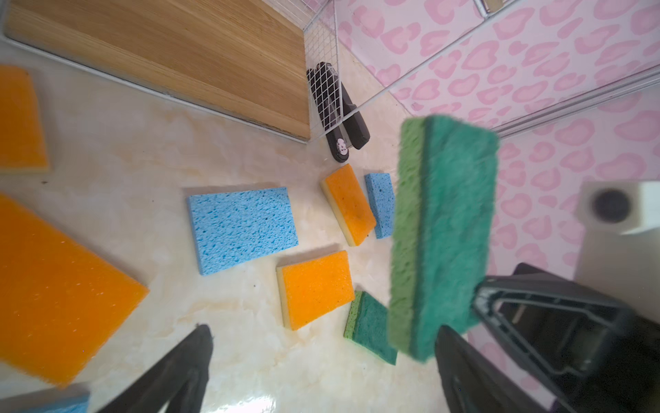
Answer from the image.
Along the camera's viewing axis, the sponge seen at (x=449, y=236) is 120 mm out.
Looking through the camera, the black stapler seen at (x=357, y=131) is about 371 mm away.
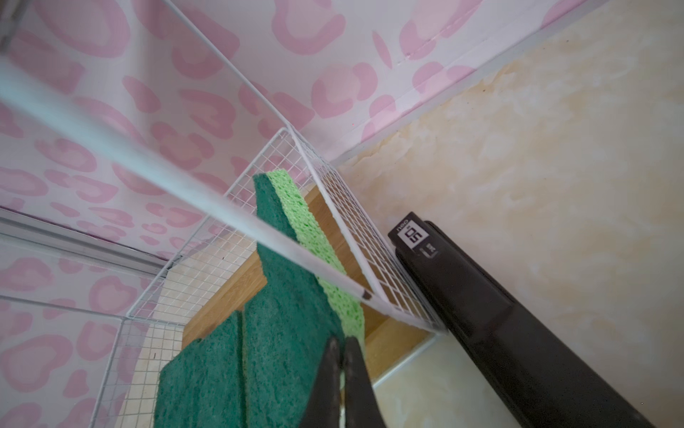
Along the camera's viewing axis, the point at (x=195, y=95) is 260 mm out.
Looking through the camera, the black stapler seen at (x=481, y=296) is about 107 mm away.
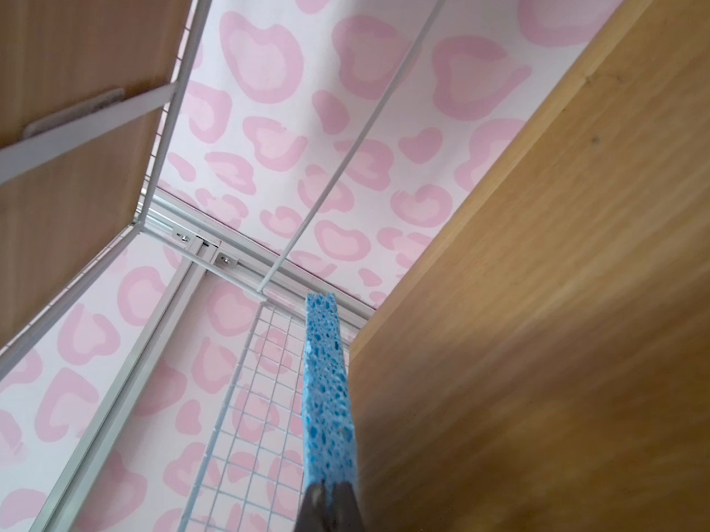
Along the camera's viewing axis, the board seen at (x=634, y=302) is 100 mm out.
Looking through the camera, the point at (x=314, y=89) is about 323 mm away.
